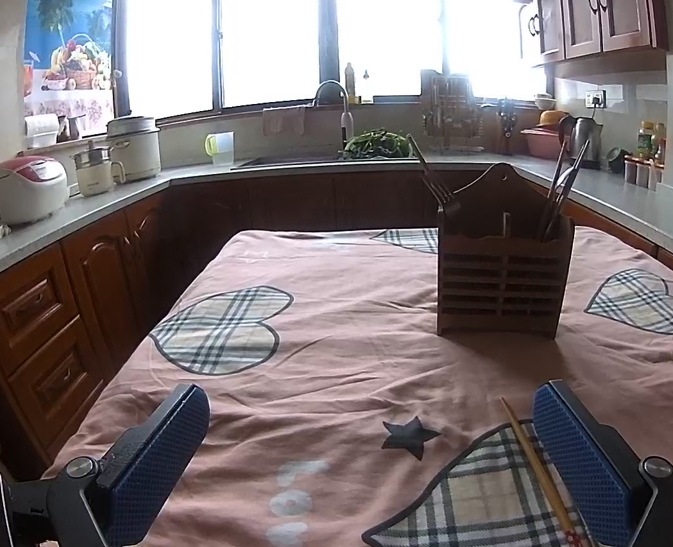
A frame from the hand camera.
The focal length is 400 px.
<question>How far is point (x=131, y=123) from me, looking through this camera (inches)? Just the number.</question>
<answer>61</answer>
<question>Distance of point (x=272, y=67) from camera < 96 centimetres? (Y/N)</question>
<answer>N</answer>
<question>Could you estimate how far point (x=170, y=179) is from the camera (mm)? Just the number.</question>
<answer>1572</answer>
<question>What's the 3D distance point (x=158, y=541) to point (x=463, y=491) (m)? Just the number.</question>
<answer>0.21</answer>
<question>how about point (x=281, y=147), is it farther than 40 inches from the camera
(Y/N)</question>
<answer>Y</answer>
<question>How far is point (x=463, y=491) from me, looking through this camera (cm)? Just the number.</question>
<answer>23</answer>
